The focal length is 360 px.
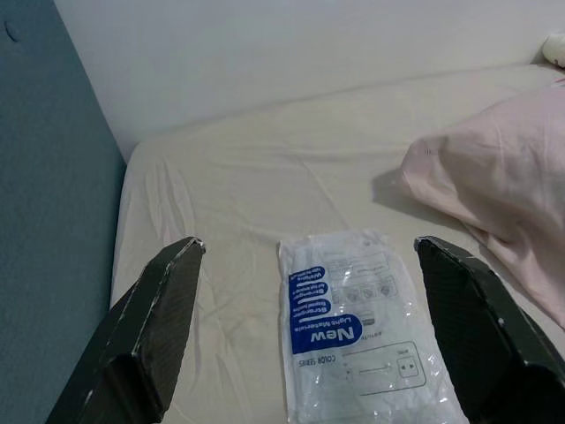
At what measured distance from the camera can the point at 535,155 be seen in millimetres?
462

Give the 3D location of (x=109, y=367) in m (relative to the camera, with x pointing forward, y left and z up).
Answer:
(0.064, 0.031, -0.028)

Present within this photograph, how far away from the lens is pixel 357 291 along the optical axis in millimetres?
489

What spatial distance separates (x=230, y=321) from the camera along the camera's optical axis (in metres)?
0.501

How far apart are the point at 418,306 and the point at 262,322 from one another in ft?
0.672

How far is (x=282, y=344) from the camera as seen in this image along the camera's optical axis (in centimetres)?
46.6

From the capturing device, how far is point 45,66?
505mm

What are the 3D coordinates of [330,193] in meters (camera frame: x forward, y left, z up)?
(0.654, -0.083, 0.034)

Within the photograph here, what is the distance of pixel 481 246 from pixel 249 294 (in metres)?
0.340

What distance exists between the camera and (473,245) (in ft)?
1.701

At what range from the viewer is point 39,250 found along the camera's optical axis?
40.4cm

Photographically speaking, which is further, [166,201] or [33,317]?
[166,201]

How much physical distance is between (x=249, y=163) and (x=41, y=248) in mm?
420

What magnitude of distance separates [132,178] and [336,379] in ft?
1.840

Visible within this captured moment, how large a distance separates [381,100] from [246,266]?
0.553 m

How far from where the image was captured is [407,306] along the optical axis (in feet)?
1.521

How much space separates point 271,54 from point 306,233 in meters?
0.449

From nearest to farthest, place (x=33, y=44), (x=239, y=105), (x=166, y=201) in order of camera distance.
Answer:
(x=33, y=44) < (x=166, y=201) < (x=239, y=105)

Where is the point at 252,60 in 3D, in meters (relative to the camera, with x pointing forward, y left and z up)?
(0.806, 0.070, 0.338)

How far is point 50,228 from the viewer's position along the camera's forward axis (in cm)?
43.7

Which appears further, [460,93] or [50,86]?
[460,93]

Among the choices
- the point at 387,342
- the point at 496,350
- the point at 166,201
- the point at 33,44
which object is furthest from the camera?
the point at 166,201

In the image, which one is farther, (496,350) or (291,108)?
(291,108)
